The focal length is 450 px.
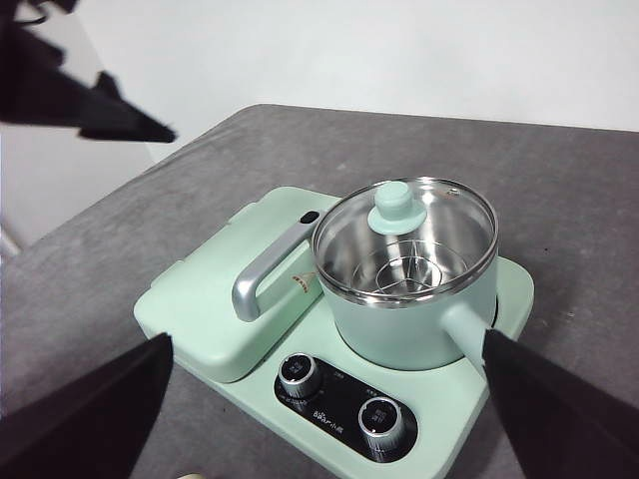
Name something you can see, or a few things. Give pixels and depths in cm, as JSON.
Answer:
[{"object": "steamer", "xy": [410, 279], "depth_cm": 39.7}]

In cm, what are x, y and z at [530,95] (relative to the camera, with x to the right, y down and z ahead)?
(32.1, -22.6, 71.6)

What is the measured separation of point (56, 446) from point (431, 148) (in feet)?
2.423

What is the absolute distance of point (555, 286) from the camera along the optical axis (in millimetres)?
478

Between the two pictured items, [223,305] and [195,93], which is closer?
[223,305]

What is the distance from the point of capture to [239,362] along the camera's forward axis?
0.404 metres

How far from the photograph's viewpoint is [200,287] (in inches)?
18.68

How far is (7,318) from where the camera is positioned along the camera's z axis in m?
0.658

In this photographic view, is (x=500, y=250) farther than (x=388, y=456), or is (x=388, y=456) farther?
(x=500, y=250)

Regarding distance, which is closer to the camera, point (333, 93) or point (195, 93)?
point (333, 93)

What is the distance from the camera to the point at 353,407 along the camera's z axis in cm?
36.1

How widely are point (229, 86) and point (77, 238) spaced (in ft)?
1.766

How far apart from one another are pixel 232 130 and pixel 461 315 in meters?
0.815

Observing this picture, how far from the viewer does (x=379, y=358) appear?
0.383 m

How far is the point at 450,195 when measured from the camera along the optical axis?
40.0cm

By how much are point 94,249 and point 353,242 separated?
0.531m

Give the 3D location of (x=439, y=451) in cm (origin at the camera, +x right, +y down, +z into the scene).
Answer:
(8.0, 15.3, 32.4)

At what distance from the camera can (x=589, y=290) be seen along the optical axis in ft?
1.519
